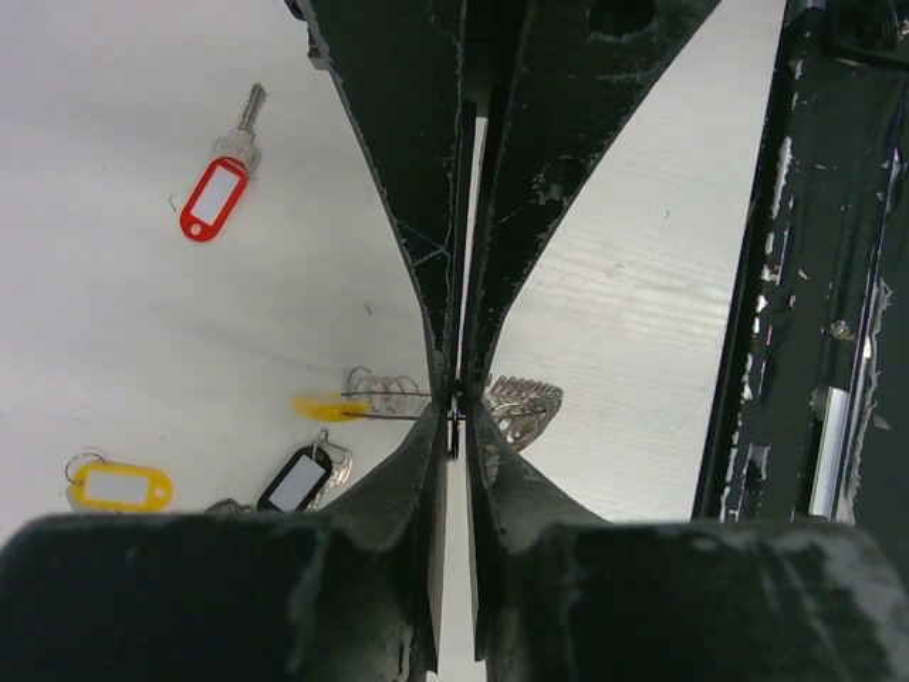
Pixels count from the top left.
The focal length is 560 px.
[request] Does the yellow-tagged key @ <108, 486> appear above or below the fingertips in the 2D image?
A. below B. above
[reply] A. below
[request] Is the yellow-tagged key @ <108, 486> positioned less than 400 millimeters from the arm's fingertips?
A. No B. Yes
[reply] B. Yes
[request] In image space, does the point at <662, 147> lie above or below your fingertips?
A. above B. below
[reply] A. above
